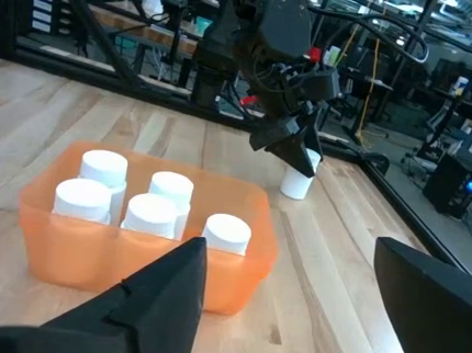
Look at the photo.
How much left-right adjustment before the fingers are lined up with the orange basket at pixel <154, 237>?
8.4 centimeters left, more or less.
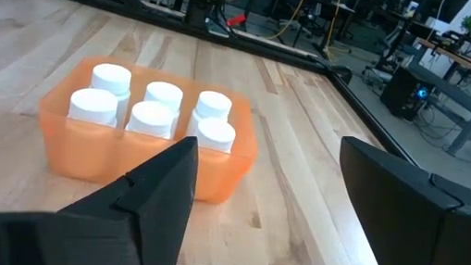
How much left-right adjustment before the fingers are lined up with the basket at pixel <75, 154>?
15.0 centimeters left, more or less.
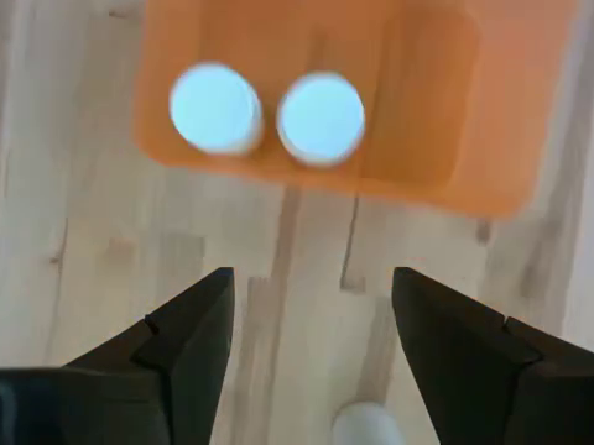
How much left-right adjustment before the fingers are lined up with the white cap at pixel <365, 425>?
4.3 centimeters right, more or less.
